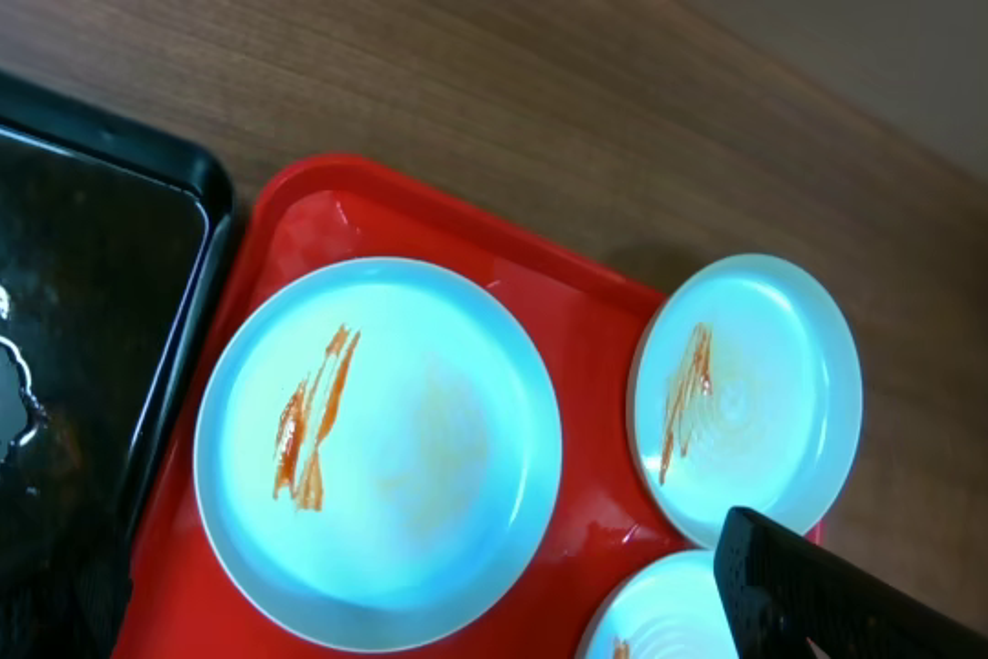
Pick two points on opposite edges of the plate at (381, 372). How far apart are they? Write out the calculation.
Real size ≈ 18.3 cm
Opposite edges: (194, 454), (560, 454)
Size in pixels = 560 - 194 = 366 px
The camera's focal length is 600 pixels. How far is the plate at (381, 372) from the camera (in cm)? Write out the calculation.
Distance = focal length * real size / size in pixels = 600 * 18.3 / 366 = 30.0 cm
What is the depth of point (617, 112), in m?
0.394
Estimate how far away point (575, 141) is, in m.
0.377
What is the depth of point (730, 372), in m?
0.382
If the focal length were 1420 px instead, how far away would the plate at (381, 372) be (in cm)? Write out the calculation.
Distance = focal length * real size / size in pixels = 1420 * 18.3 / 366 = 71.0 cm
